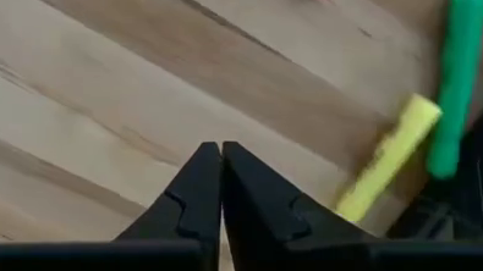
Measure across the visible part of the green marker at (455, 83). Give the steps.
Real size ≈ 1.9 cm
Edge pixels: (442, 81), (473, 86)
Apparent size = √((473 - 442)² + (86 - 81)²) = 31 px
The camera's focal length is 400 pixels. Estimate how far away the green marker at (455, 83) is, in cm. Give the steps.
Depth = focal length × real size / apparent size = 400 × 1.9 / 31 = 24.5 cm
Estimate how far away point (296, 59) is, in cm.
24.8
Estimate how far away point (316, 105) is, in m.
0.258
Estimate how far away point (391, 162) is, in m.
0.261
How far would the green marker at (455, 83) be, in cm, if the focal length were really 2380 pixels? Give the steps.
Depth = focal length × real size / apparent size = 2380 × 1.9 / 31 = 145.9 cm
